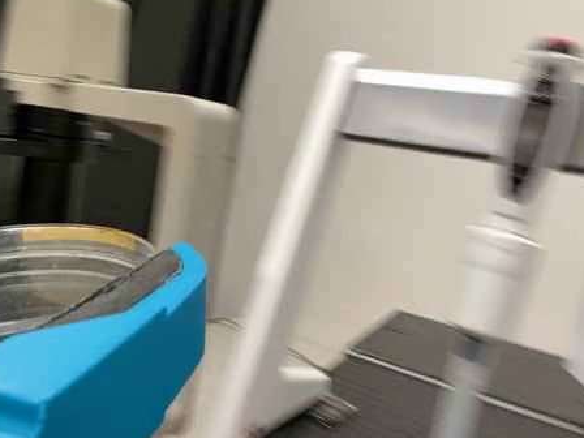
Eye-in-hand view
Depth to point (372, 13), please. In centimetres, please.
114.4 centimetres
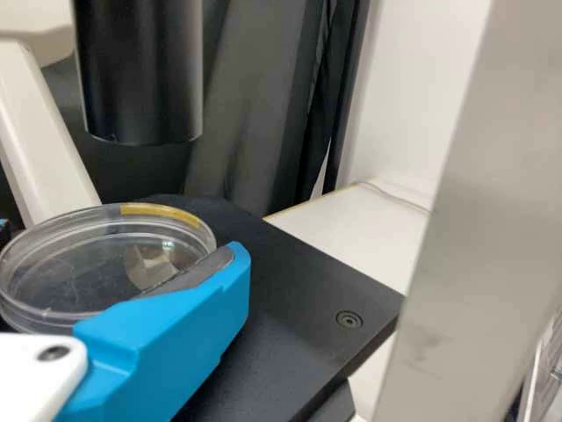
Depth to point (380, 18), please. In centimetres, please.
82.5 centimetres
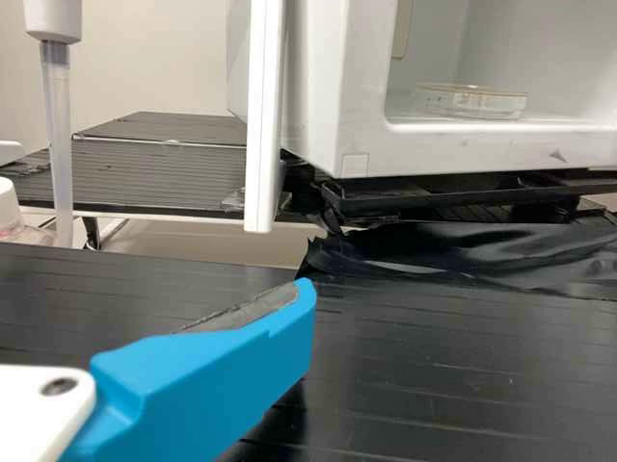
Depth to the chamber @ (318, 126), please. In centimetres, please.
28.6 centimetres
